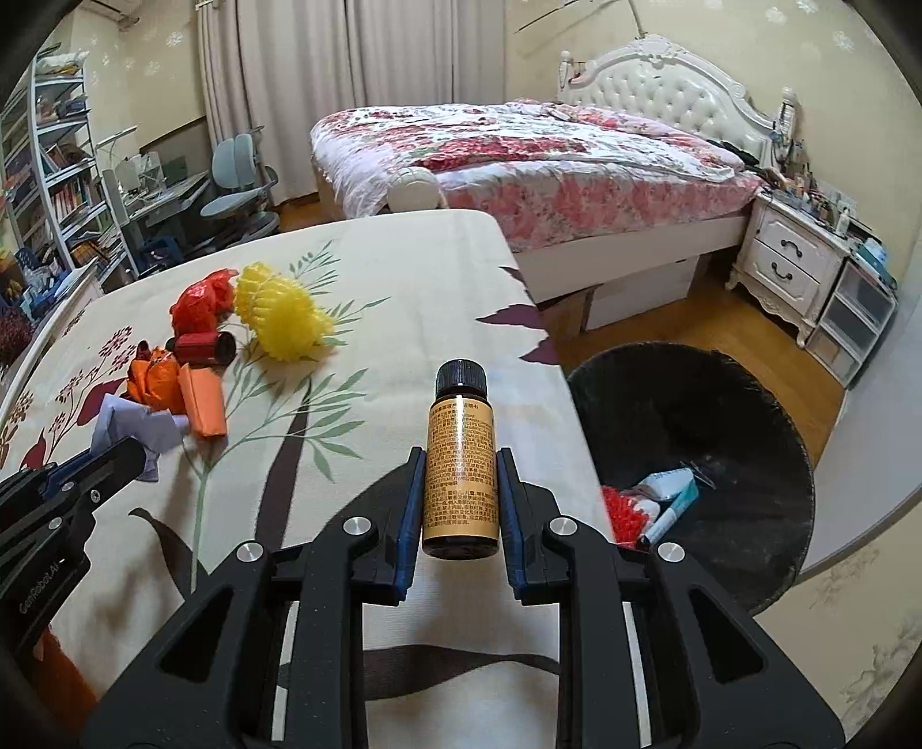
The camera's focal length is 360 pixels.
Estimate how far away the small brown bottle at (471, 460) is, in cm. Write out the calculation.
True size: about 2.2 cm
Edges: (426, 460), (497, 460)
Apparent size = 497 - 426 = 71 px
Depth = focal length * true size / apparent size = 360 * 2.2 / 71 = 11.2 cm
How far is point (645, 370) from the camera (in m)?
0.326
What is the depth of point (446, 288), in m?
0.270
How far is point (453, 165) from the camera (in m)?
0.617
